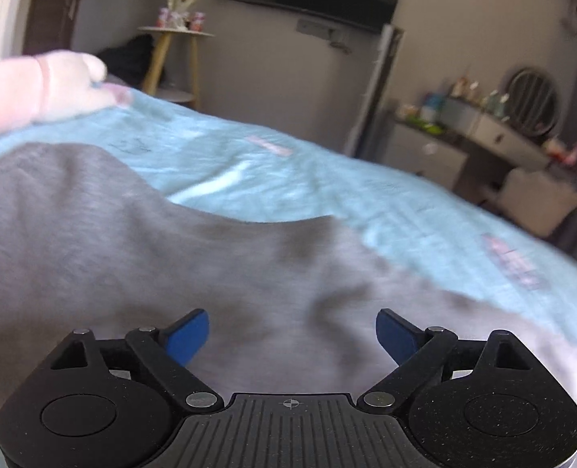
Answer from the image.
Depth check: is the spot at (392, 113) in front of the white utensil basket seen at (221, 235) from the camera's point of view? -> The camera can't see the white utensil basket from here.
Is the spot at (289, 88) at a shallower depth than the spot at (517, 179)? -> no
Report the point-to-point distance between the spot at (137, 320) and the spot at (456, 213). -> 19.2 inches
